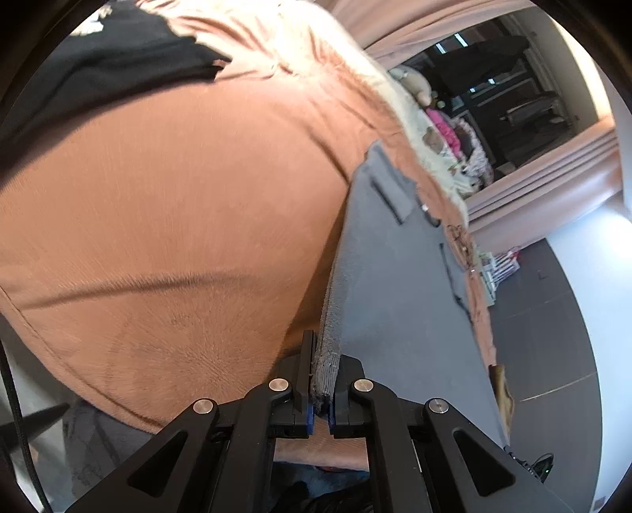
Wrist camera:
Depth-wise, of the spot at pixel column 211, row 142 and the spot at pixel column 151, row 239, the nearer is the spot at pixel column 151, row 239.
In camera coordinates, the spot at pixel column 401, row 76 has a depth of 44 inches.
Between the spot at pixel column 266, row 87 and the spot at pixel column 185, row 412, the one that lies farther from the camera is the spot at pixel column 266, row 87.
